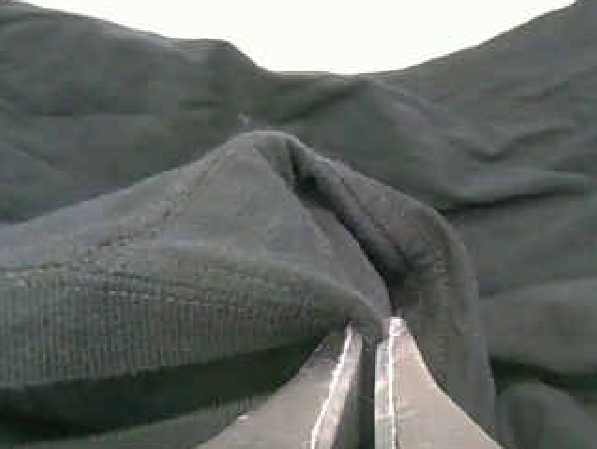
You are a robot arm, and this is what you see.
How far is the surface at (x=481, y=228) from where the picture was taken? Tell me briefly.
Close to 371 mm.
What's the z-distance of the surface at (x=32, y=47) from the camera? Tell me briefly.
Maybe 479 mm.
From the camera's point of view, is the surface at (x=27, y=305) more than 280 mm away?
no
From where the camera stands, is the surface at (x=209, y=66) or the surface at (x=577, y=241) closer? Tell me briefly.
The surface at (x=577, y=241) is closer to the camera.
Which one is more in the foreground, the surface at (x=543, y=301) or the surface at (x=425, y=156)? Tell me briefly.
The surface at (x=543, y=301) is closer.
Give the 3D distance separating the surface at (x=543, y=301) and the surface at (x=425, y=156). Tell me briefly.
It's about 107 mm.
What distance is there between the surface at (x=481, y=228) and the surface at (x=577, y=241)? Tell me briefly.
~49 mm
